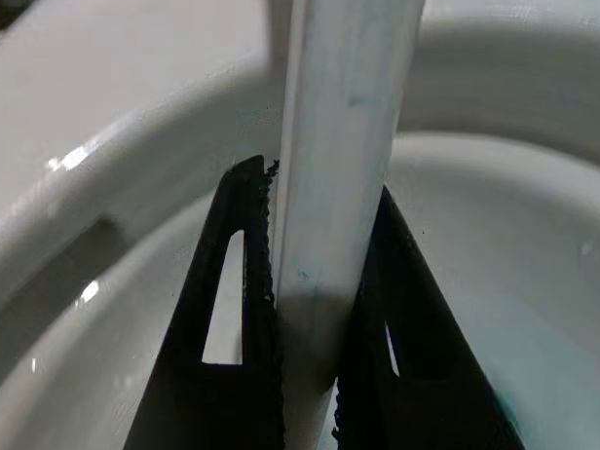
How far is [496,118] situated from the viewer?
22.7 cm

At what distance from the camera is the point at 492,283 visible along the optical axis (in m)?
0.298

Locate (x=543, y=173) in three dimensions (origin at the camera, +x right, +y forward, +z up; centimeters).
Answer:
(8.9, 24.1, 1.9)

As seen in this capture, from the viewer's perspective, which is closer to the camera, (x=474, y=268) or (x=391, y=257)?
(x=391, y=257)

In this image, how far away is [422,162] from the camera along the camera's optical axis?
24.7cm

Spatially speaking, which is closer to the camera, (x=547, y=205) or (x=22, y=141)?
(x=22, y=141)

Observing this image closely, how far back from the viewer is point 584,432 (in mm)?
301

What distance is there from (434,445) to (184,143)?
135 mm

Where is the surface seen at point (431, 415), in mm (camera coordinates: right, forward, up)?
(16, 78, -23)

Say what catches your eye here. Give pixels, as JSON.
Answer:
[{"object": "handle", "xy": [352, 54]}]

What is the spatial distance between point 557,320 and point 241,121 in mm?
183

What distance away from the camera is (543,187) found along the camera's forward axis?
0.800 ft

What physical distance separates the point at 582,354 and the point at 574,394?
23 millimetres

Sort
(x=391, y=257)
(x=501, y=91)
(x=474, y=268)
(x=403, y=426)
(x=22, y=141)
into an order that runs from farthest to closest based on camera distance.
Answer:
(x=474, y=268), (x=501, y=91), (x=22, y=141), (x=391, y=257), (x=403, y=426)

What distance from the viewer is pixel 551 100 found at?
0.212 metres

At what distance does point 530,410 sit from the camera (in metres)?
0.318

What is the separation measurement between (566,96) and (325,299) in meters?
0.149

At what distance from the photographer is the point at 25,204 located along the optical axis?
16.0 cm
